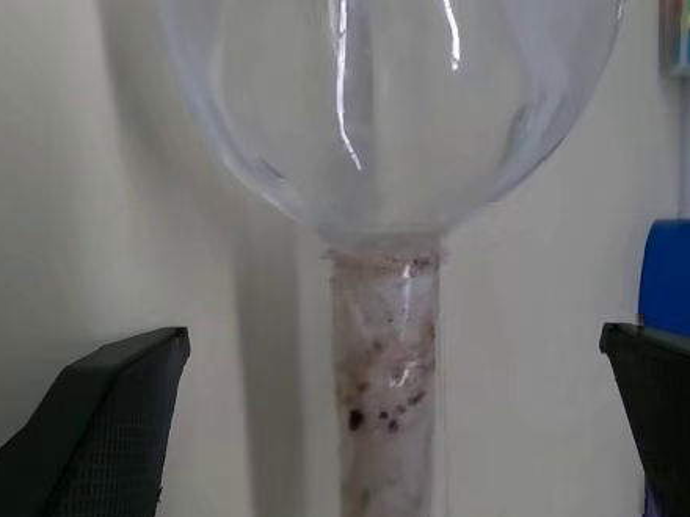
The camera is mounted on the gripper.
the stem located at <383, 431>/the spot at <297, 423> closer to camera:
The stem located at <383, 431>.
